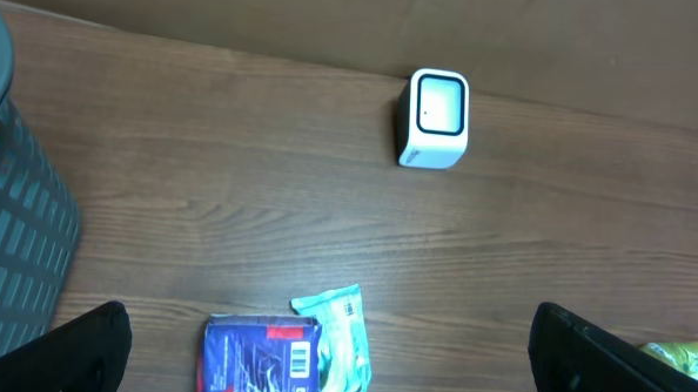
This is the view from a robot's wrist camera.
Left/right offset of the grey basket @ x=12, y=210 with respect to the end effector? A rough figure will do. Left by 0.24 m.
Would the gripper still be short of the grey basket @ x=12, y=210 after advancing 0.29 m in the direction it points? Return a boolean. False
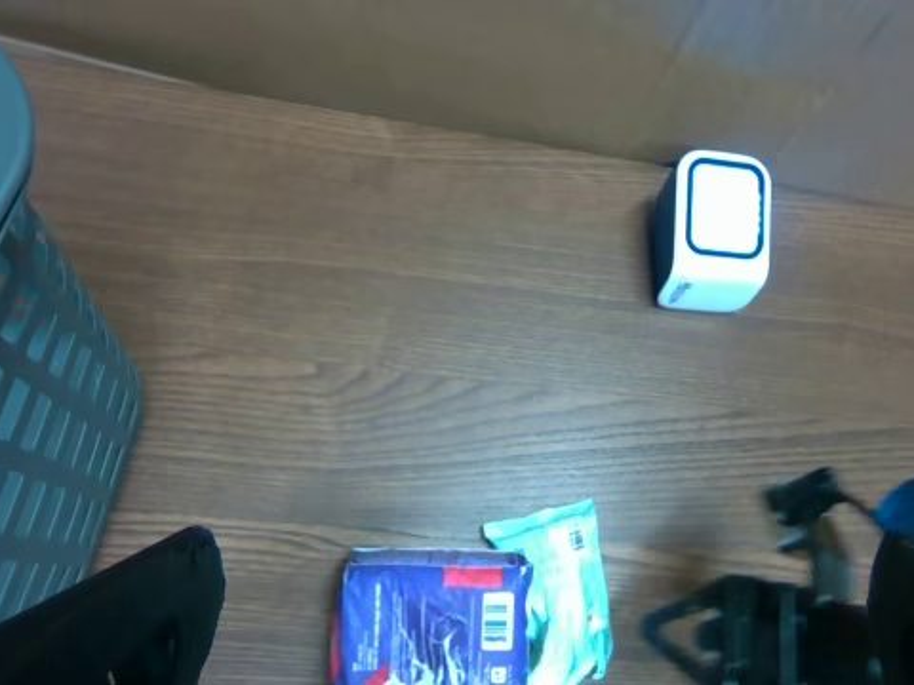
Left/right offset of the grey basket @ x=31, y=377 with respect to the end effector? A rough figure will do. Left by 0.24 m.
Would the gripper still be short of the grey basket @ x=31, y=377 after advancing 0.41 m in the direction it points? Return a boolean. False
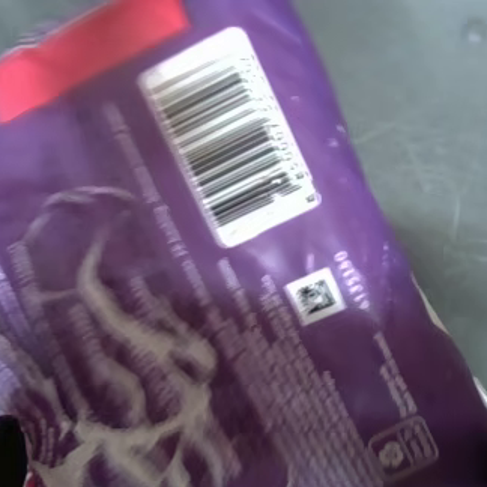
Left/right offset of the purple packet @ x=89, y=253 with respect to the end effector? A rough figure will do. Left by 0.03 m.
